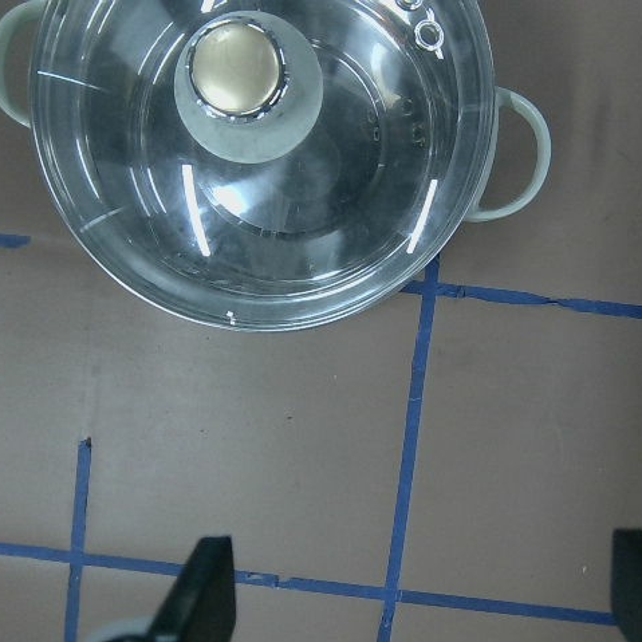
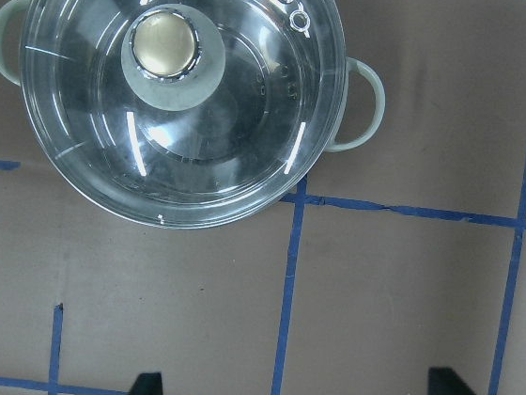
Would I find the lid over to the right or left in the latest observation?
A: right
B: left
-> B: left
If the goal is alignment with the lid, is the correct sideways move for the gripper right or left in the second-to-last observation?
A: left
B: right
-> A: left
